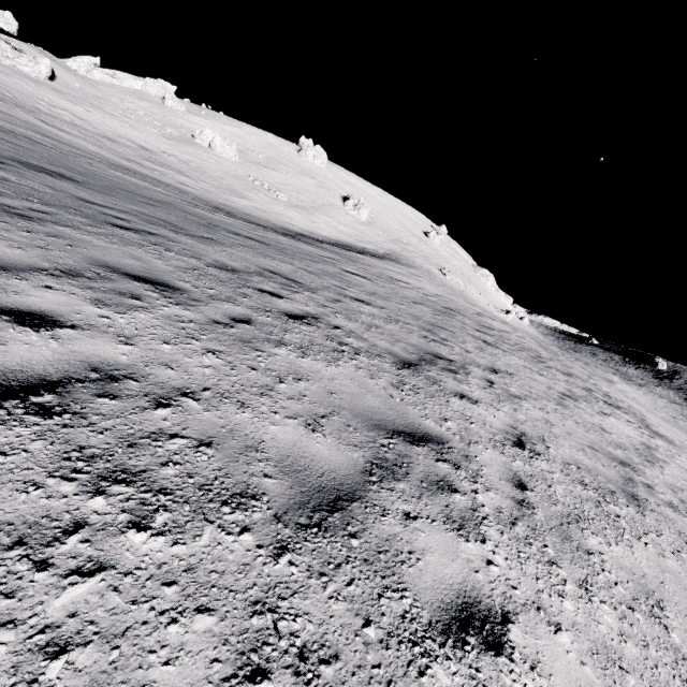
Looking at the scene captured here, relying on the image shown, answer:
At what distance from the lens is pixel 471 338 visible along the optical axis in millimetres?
12258

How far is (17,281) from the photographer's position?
11.1ft

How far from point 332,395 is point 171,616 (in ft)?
8.63

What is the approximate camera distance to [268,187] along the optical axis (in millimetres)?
50500

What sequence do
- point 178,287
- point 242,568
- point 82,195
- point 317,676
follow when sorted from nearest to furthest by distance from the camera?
1. point 317,676
2. point 242,568
3. point 178,287
4. point 82,195

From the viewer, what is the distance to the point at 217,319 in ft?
15.0

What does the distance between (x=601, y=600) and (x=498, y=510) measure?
0.97 meters

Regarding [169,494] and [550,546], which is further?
[550,546]

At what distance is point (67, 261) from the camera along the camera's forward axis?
425 centimetres

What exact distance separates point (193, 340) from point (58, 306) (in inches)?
48.6

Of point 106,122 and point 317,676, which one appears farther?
point 106,122

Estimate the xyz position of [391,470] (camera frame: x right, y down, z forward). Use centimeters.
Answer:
(44, 117, 316)

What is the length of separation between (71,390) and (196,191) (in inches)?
1350

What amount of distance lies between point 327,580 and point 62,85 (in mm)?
64450

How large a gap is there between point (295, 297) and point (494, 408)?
444 centimetres

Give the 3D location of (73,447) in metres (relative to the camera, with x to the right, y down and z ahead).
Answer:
(-1.60, 0.61, 2.04)

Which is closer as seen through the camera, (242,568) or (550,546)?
(242,568)

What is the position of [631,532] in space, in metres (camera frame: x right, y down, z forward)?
(3.63, 2.39, 4.33)

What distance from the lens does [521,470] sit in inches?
174

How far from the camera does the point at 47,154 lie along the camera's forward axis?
13.9 metres

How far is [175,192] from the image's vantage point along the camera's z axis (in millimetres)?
21391

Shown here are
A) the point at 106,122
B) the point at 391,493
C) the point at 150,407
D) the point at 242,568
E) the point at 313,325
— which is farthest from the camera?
the point at 106,122

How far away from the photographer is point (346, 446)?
3215mm
